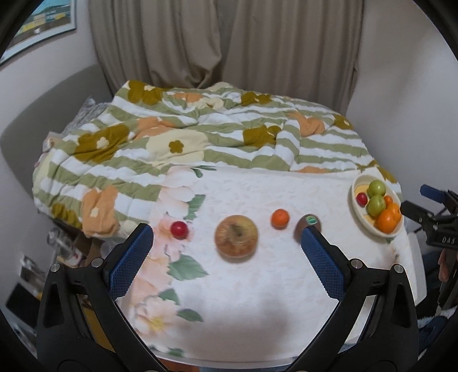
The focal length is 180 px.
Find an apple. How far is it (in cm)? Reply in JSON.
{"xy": [236, 235], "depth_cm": 25.6}
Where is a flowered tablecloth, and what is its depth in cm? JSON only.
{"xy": [252, 275], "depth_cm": 26.3}
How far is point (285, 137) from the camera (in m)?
0.74
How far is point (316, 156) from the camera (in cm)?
77.1
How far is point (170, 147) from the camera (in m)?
0.73
